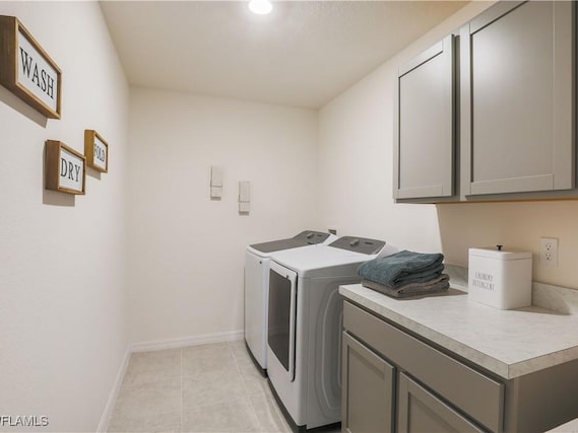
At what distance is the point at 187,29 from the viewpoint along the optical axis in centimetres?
207

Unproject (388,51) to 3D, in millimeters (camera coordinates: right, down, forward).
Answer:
(680, -1128, 2292)

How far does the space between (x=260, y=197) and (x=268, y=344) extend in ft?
4.82

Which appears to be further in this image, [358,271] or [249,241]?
[249,241]

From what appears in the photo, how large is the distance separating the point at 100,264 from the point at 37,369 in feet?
2.96

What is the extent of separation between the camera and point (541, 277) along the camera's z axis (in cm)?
142

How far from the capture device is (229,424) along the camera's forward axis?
2.05 metres

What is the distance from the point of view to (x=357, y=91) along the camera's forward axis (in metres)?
2.83

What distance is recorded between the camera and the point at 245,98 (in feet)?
10.8

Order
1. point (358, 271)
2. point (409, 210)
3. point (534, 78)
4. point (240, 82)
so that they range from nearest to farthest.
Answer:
point (534, 78), point (358, 271), point (409, 210), point (240, 82)

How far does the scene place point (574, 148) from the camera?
39.3 inches

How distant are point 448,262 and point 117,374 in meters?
2.34

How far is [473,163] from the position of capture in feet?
4.40

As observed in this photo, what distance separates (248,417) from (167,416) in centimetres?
50

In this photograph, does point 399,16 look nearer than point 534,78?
No

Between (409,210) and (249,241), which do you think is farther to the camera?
(249,241)

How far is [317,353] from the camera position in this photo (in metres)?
1.94

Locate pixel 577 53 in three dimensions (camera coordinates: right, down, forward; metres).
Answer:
(0.87, -0.50, 1.00)

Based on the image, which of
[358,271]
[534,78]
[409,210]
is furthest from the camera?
[409,210]

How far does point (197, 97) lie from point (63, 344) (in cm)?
247

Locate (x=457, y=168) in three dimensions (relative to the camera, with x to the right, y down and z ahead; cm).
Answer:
(73, -21, 143)

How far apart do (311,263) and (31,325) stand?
4.42 ft

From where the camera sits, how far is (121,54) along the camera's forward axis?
2425mm
